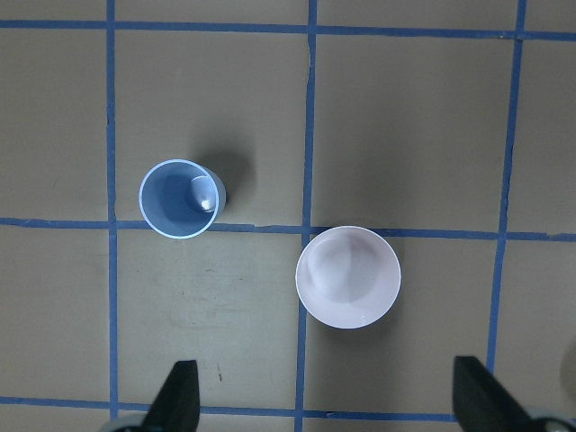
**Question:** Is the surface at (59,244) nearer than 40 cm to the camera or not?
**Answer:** Nope

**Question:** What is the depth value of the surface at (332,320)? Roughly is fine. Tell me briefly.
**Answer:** Around 49 cm.

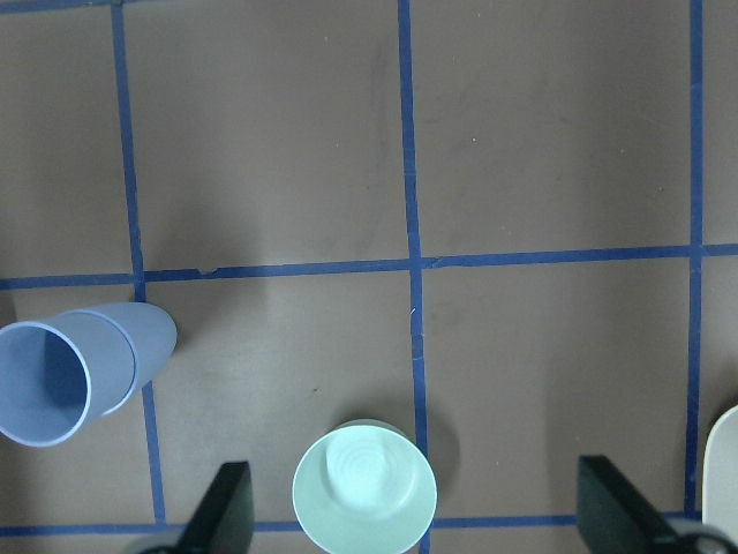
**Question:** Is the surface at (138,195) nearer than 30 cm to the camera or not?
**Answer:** Nope

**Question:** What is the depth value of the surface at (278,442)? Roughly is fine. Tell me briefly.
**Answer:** Around 49 cm.

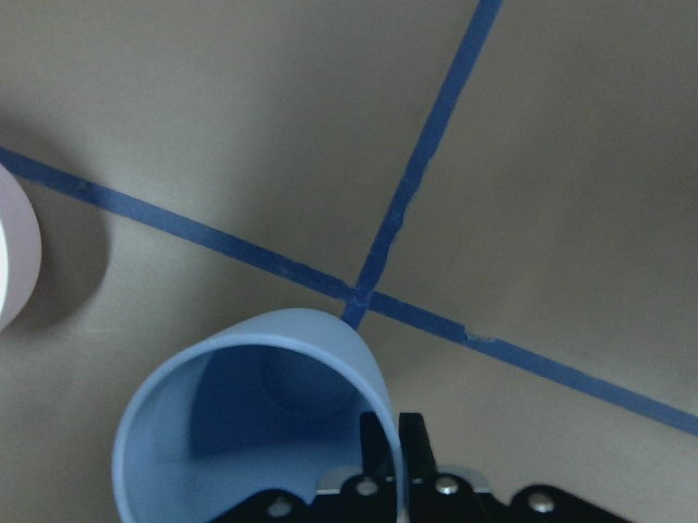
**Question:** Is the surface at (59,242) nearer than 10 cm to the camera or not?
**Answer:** Nope

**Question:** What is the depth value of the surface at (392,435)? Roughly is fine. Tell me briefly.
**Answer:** Around 14 cm.

